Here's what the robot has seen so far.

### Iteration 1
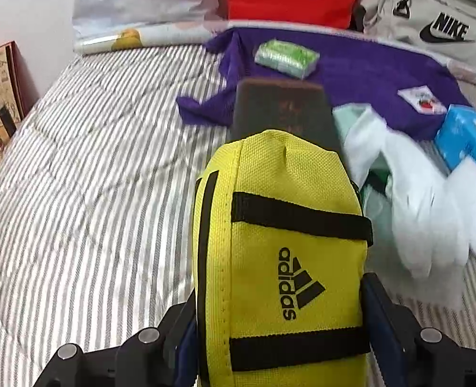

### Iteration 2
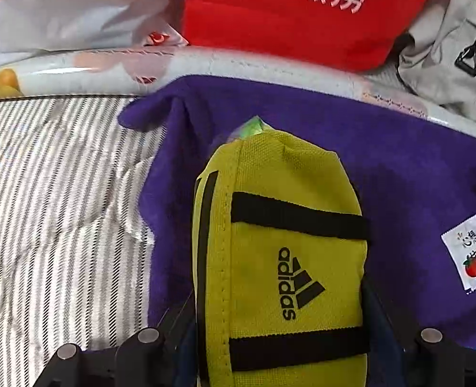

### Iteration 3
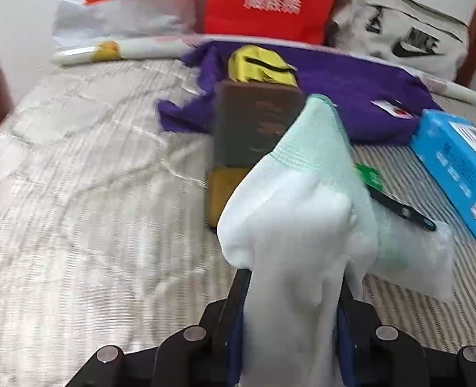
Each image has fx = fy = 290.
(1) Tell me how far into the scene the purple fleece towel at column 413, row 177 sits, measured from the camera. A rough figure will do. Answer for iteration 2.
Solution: Its depth is about 24 cm.
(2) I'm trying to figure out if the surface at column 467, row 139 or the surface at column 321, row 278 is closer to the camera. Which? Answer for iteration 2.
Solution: Pretty sure it's the surface at column 321, row 278.
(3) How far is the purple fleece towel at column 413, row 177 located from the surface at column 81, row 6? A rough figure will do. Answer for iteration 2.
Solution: About 32 cm apart.
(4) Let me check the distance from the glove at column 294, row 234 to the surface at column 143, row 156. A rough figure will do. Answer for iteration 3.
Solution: roughly 20 cm
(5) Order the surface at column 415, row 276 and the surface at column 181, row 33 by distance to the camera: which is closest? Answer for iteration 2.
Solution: The surface at column 415, row 276 is in front.
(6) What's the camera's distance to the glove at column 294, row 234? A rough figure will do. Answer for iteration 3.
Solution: About 10 cm from the camera.
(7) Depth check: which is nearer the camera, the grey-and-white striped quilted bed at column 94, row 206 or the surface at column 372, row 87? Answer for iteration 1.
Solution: Closer: the grey-and-white striped quilted bed at column 94, row 206
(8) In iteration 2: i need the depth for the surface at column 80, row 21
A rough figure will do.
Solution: 18 cm.
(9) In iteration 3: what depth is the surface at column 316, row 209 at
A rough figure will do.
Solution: Its depth is about 11 cm.
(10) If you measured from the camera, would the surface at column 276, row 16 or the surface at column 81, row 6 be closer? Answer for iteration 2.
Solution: The surface at column 81, row 6 is in front.
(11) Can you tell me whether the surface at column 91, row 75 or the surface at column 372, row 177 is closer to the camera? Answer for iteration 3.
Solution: The surface at column 372, row 177, by the look of it.
